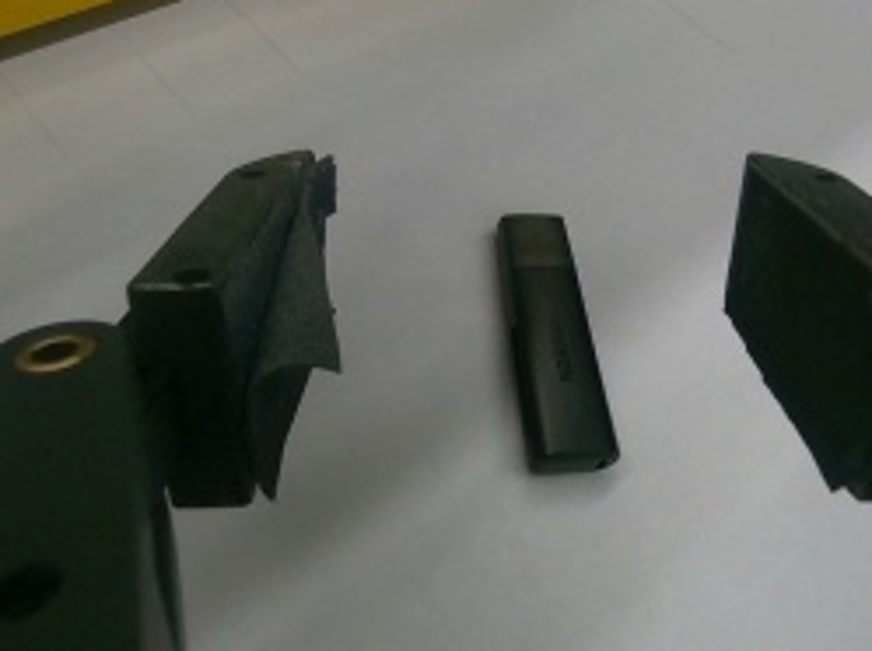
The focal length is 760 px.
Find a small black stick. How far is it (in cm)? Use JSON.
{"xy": [555, 348], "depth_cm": 16.0}
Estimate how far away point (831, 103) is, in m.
0.240
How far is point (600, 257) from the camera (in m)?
0.188
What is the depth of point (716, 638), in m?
0.142
